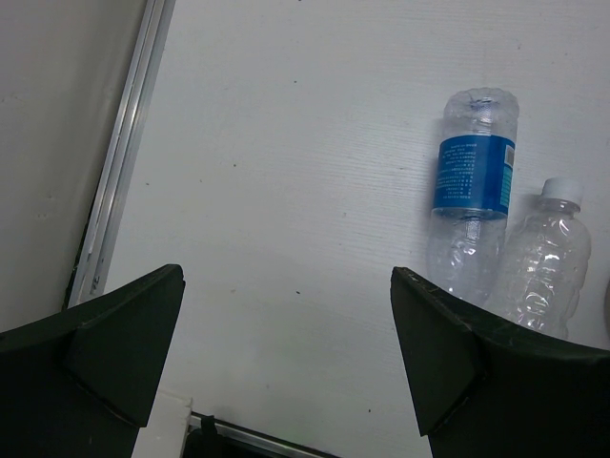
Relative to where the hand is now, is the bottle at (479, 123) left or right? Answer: right
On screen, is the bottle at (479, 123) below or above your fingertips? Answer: above
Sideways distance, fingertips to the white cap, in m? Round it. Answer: right by 0.23
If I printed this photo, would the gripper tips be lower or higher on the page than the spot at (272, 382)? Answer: higher
